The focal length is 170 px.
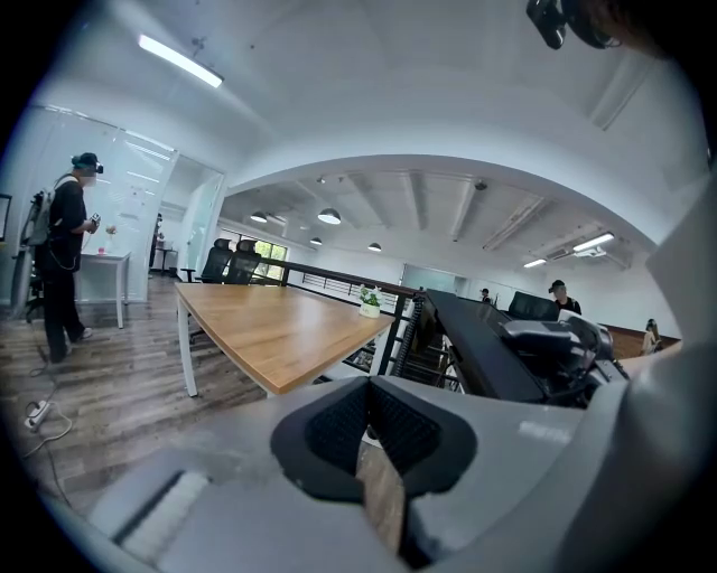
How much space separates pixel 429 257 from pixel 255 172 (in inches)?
199.99

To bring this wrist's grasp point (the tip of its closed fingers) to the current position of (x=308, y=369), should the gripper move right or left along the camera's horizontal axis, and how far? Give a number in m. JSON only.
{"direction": "left", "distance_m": 0.126}

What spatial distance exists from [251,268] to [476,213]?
4997 mm

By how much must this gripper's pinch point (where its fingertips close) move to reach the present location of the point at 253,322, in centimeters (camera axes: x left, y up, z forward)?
(37.7, -6.4, 42.0)

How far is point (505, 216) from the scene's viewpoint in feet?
10.731

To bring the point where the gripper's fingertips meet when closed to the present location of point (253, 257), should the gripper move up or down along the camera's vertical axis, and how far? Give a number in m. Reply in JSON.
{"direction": "up", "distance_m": 0.401}

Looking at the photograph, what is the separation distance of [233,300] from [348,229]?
5751 mm

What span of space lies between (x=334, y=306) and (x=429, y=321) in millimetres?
959

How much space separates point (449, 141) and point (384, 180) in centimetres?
279.7

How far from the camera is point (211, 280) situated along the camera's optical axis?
73.14 inches

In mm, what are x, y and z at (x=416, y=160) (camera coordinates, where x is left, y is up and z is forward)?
(-506, 1155, 1257)

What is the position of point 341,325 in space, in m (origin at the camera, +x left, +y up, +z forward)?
(0.083, -0.162, 0.755)

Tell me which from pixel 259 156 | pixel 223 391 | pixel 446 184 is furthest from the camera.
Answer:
pixel 446 184

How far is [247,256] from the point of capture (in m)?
1.690

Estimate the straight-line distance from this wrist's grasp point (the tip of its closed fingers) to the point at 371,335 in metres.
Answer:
0.632

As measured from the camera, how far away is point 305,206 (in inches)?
197.58

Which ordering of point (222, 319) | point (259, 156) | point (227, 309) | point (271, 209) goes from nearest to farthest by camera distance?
point (222, 319)
point (227, 309)
point (259, 156)
point (271, 209)

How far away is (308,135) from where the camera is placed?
1740mm

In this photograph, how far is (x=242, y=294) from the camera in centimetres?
84.0

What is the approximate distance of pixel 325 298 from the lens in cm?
138.2

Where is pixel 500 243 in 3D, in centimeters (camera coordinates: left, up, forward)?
(-432.3, 142.0, 423.6)

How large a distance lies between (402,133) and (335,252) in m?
4.944

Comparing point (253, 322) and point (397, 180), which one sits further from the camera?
point (397, 180)

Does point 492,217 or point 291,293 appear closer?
point 291,293

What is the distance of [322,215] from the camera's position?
335.2 cm

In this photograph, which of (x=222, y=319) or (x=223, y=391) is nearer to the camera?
(x=222, y=319)

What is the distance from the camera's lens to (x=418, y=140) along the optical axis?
117.5 centimetres
